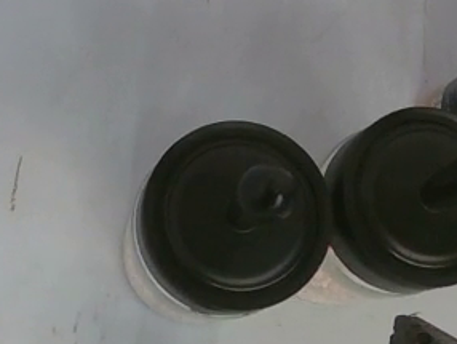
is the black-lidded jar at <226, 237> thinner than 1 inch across no
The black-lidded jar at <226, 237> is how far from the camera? ~21.3 centimetres
